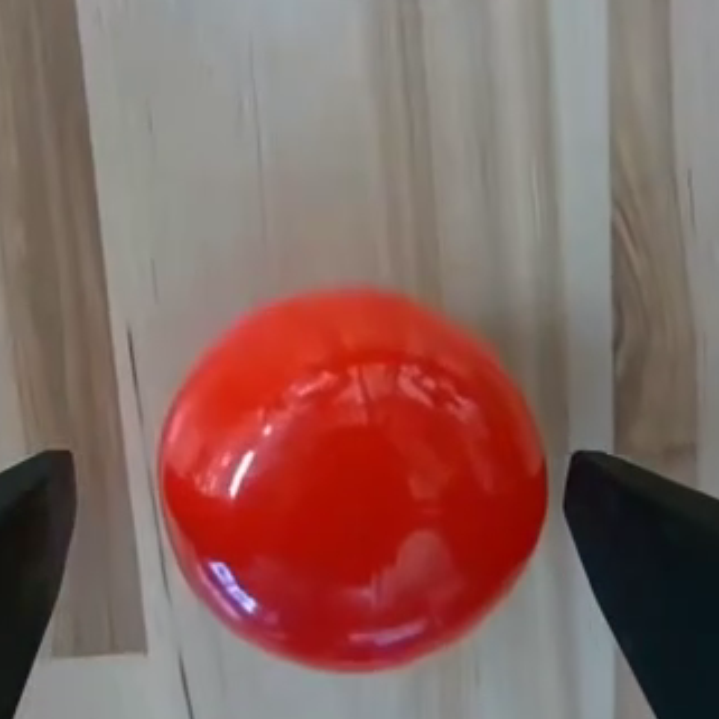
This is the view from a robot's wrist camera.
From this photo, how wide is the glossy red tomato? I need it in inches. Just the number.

2.0

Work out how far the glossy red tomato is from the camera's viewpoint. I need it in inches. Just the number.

3.6

